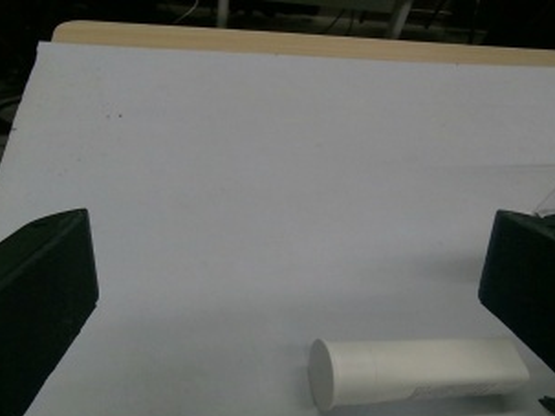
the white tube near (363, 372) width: 2cm
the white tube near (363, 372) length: 9cm
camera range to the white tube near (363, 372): 15cm
